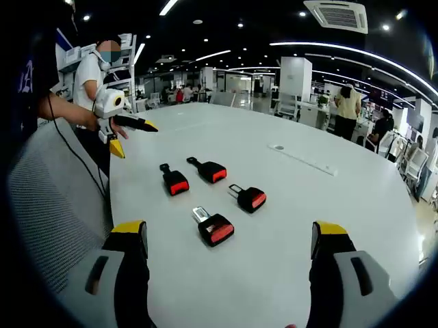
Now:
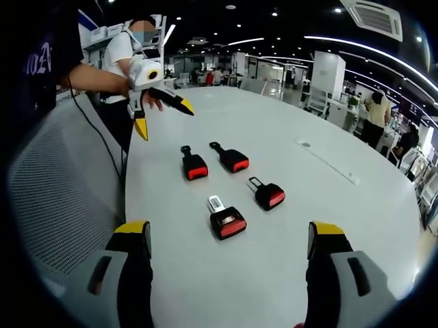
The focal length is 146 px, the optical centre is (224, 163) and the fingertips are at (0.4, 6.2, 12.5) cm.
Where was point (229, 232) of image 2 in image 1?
[218, 238]
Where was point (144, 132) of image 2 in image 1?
[120, 150]
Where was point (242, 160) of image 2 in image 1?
[220, 170]
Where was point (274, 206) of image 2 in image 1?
[257, 208]
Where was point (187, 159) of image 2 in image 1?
[167, 176]
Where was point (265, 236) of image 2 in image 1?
[254, 236]
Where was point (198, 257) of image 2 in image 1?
[193, 266]
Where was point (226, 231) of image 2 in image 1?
[216, 237]
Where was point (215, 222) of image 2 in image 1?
[203, 230]
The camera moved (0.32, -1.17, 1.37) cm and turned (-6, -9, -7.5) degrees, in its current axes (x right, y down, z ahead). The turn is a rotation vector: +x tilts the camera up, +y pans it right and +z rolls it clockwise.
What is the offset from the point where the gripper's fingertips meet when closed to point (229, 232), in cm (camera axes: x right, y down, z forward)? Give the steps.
Match in image 1: (218, 238)
Lens distortion: small
Corrected for the turn = (218, 238) rotated by (6, 9, 7.5) degrees = (232, 220)
Parallax in y = 220 - 232 = -12 px
Pixels from centre = 220 - 163 = 57 px
Depth = (focal length * move down - pixels from centre * move ahead) / parallax = (146 * (-1.17) - 57 * 1.37) / (-12) = (-170.82 - 78.09) / (-12) = -248.91 / (-12) = 20.7 cm
Right of the camera: about 0.8 cm
Down from the camera: about 10.8 cm
Offset = (right, down, depth) - fingertips = (0.8, 10.8, 20.7) - (0.4, 6.2, 12.5) = (0.4, 4.6, 8.2) cm
Would closing now pinch that exact spot? no
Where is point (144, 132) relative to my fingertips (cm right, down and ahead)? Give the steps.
Match in image 1: (120, 150)
Lens distortion: too large to triangulate
Estimated depth: about 25.5 cm
Right of the camera: about -16.0 cm
Down from the camera: about -6.2 cm
Offset = (right, down, depth) - fingertips = (-16.0, -6.2, 25.5) - (0.4, 6.2, 12.5) = (-16.4, -12.4, 13.0) cm
Would closing now pinch that exact spot? no
